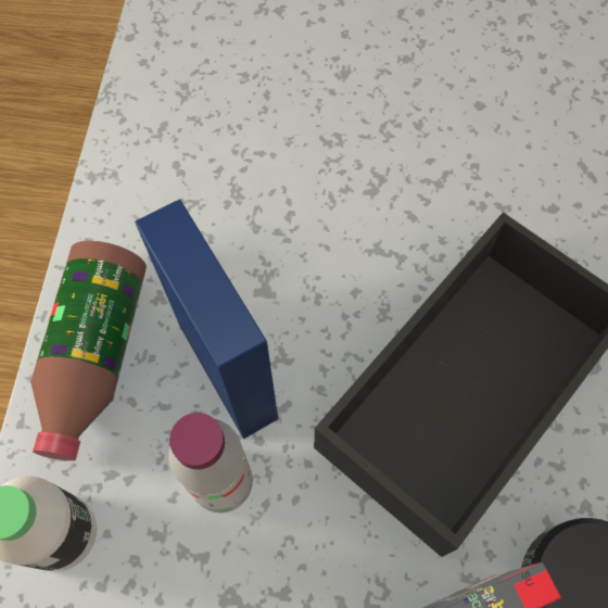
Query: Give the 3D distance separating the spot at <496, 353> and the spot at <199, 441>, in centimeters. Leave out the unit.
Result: 26.3
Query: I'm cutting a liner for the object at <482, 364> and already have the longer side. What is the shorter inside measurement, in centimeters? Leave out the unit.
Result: 10.5
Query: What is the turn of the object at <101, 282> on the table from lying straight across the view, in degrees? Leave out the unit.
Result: 82
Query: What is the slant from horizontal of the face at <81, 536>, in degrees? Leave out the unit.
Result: 90
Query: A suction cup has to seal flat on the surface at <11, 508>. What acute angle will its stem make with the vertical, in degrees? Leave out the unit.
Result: 0
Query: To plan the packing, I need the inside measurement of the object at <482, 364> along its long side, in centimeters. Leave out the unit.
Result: 20.6
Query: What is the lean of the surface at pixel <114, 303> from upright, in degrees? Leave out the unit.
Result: 45
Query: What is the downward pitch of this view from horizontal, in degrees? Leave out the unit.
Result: 67
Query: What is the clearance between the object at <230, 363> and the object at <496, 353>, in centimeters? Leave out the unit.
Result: 3.4
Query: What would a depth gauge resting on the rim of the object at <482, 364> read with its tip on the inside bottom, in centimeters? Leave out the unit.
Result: 5.6
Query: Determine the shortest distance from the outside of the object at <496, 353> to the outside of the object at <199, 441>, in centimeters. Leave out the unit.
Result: 4.9
